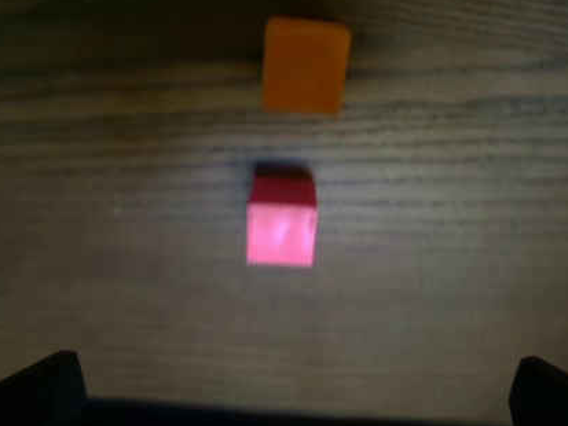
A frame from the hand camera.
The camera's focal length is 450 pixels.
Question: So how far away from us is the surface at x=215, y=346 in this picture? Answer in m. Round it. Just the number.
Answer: 0.23

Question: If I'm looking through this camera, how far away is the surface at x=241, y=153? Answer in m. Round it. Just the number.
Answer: 0.18

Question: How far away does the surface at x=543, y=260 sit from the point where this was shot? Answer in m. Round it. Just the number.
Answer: 0.20

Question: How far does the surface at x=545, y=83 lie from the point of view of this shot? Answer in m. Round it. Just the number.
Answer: 0.16

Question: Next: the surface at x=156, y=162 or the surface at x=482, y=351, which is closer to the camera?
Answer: surface at x=156, y=162

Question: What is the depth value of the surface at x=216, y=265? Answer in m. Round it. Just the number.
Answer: 0.20

